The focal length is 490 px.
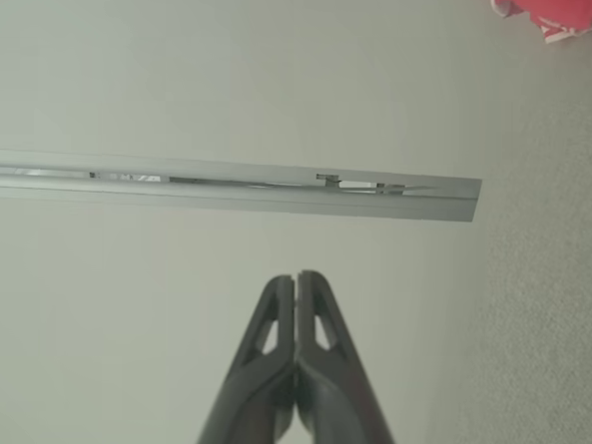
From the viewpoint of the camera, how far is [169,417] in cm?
92.1

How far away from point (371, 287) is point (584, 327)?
582mm

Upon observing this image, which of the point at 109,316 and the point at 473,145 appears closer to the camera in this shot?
the point at 473,145

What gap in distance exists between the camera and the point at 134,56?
0.71 m

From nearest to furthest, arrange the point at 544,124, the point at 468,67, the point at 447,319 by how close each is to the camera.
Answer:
1. the point at 544,124
2. the point at 468,67
3. the point at 447,319

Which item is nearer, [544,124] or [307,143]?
[544,124]

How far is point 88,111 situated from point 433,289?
0.61 m

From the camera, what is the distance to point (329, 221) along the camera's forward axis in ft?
2.57

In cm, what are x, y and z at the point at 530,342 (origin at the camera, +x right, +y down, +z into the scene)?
(14.2, 7.3, 29.5)

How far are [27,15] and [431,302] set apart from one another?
2.444ft

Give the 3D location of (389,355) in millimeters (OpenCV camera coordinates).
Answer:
(164, 236, 859)

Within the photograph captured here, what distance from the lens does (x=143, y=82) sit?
0.72 metres

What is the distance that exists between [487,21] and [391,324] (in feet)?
1.59

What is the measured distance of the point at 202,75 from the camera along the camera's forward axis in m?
0.72

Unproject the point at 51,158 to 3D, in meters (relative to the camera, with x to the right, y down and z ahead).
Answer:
(-0.377, -0.098, 0.760)

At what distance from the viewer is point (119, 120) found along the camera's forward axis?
0.74 meters

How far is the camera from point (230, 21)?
689mm

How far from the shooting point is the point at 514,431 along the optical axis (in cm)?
30.2

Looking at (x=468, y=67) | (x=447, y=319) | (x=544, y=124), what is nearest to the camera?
(x=544, y=124)

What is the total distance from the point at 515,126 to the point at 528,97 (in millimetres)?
24

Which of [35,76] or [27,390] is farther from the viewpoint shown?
[27,390]

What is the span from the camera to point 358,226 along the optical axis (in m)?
0.79

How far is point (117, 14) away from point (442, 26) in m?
0.45
